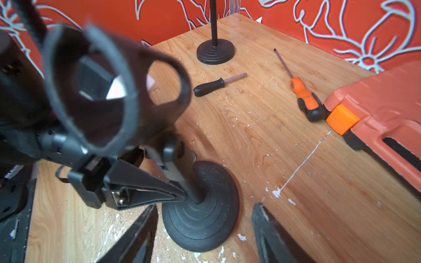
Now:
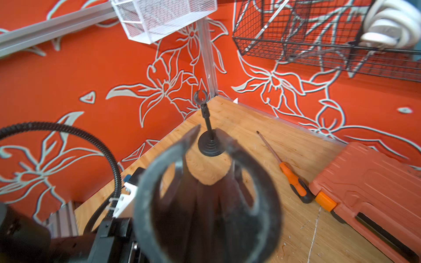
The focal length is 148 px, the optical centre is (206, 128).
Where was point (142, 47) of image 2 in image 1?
out of view
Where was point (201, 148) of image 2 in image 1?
[199, 54]
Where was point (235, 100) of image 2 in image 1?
[258, 20]
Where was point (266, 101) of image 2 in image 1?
[298, 17]
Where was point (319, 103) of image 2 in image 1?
[380, 10]
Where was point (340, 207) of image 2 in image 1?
[365, 121]
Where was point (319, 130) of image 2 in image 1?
[360, 60]
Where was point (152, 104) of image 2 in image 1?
out of view
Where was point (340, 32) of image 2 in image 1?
out of view
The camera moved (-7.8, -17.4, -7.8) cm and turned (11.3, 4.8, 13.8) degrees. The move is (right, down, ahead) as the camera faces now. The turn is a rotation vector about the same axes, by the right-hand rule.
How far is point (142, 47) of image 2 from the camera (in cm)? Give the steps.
Same point in image 1: out of view, so can't triangulate
Estimated depth: about 50.3 cm
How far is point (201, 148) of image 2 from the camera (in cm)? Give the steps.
Same point in image 1: (199, 54)
Lens distortion: small, but non-square pixels can throw off triangulation
Estimated depth: about 54.6 cm
